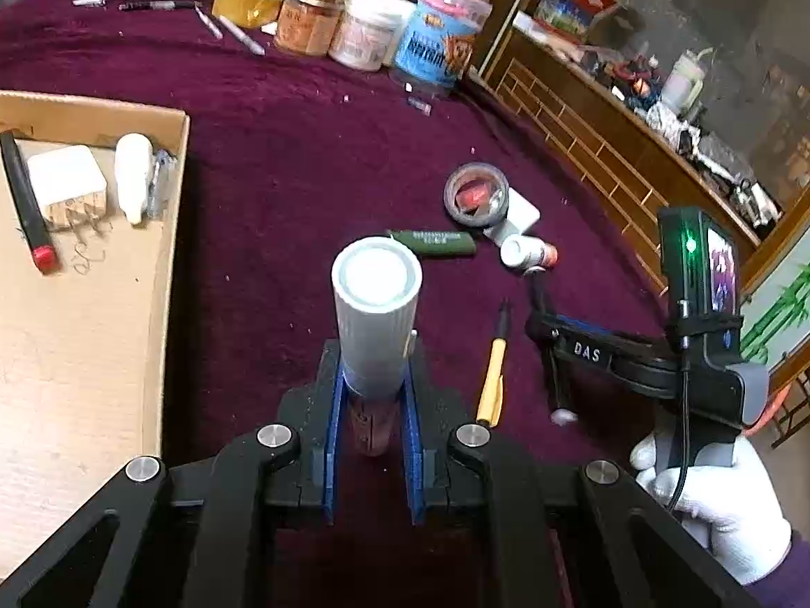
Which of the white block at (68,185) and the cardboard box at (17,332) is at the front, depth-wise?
The cardboard box.
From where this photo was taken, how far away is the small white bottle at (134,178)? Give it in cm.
24.1 cm.
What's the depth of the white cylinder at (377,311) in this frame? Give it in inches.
2.8 in.
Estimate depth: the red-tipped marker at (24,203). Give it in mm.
192 mm.
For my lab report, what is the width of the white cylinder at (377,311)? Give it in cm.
1.5 cm.
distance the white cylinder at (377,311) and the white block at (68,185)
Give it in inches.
9.0 in.
